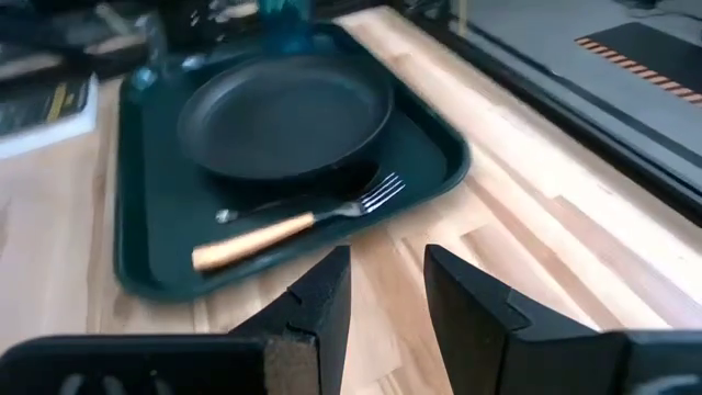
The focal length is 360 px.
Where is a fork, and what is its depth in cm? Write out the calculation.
Pixel: (213, 256)
Endpoints: (193, 263), (404, 184)
Span in pixels = √((404 − 193)² + (263 − 184)²) = 225 px
Physical span ≈ 21.0 cm
Distance = focal length × physical span ÷ span in pixels = 360 × 21.0 ÷ 225 = 33.6 cm
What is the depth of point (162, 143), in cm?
44.3
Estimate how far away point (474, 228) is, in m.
0.328
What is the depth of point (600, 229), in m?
0.318
